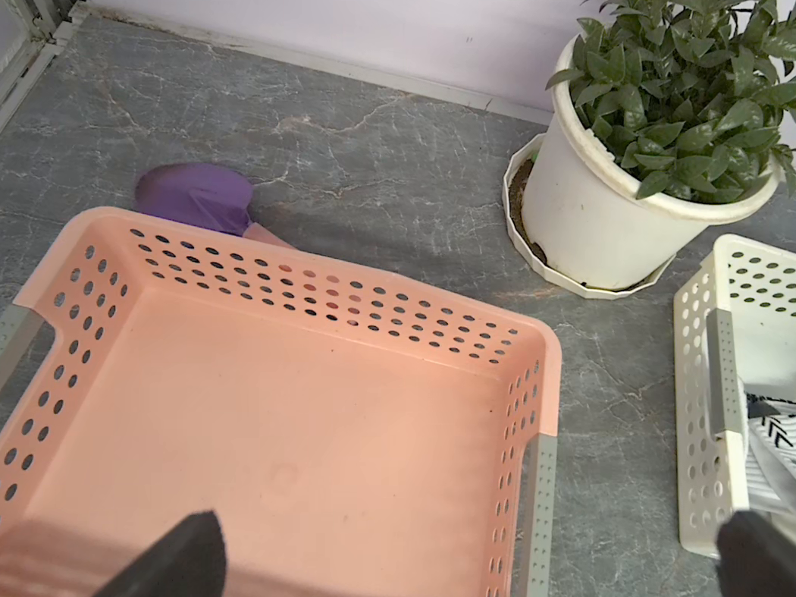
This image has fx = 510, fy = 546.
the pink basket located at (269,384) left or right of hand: left
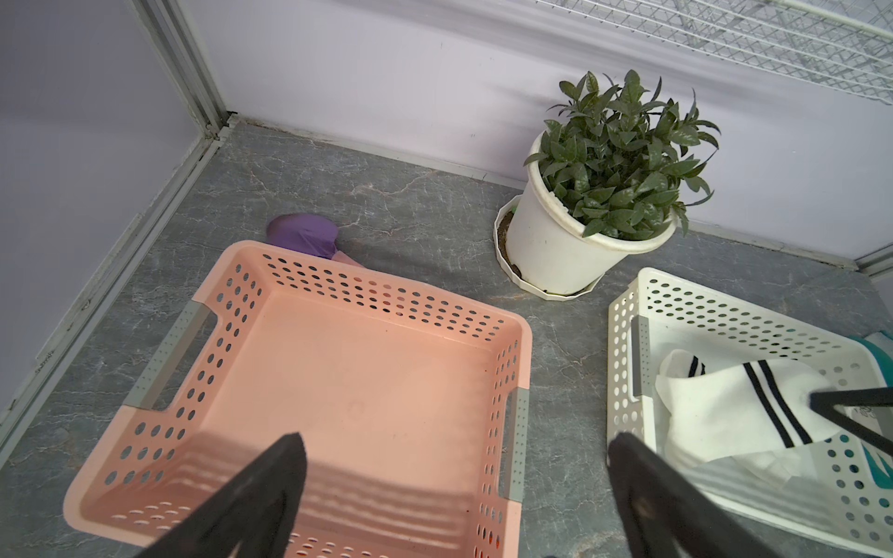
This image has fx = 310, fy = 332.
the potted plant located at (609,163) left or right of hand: right
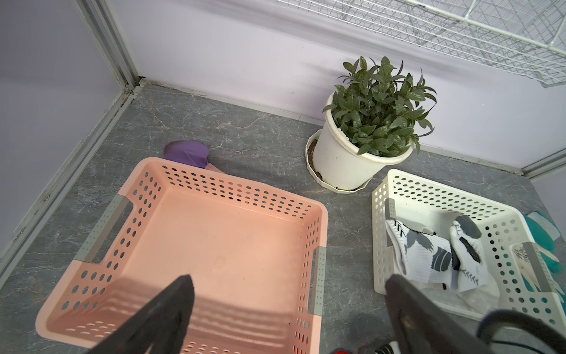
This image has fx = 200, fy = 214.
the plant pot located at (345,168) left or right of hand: right
